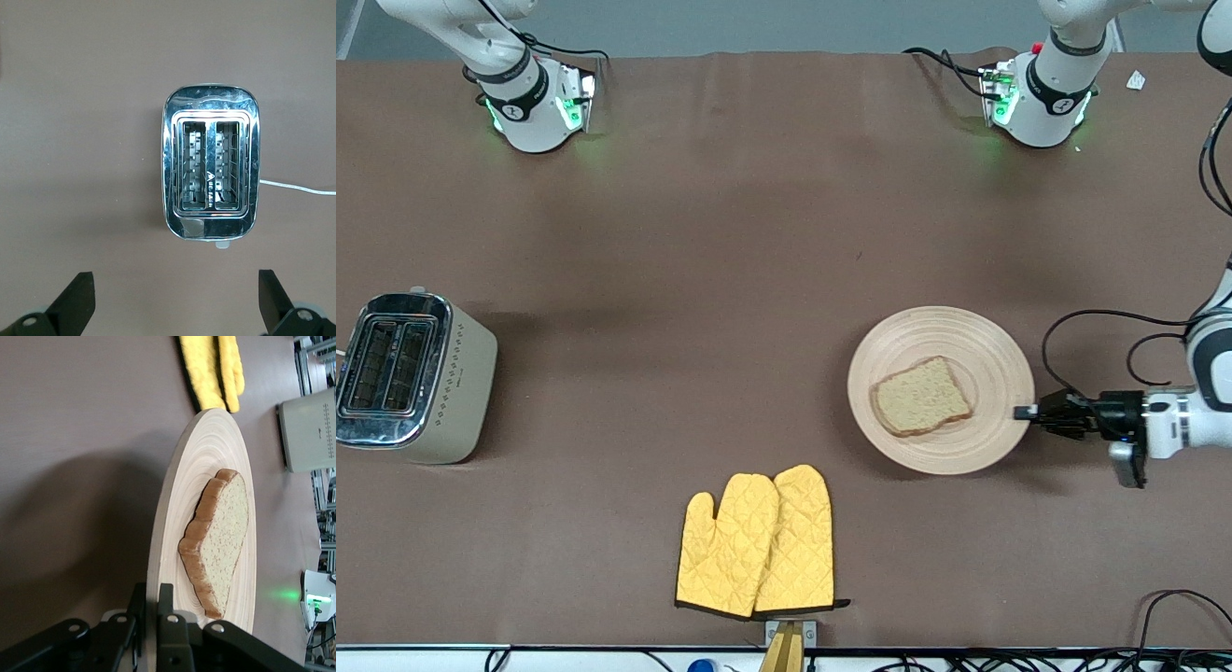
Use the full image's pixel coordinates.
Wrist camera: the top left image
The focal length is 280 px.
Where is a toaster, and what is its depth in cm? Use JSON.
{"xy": [211, 168], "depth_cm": 43.7}
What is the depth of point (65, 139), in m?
0.608
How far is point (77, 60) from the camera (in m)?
0.588
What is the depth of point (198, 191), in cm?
48.3
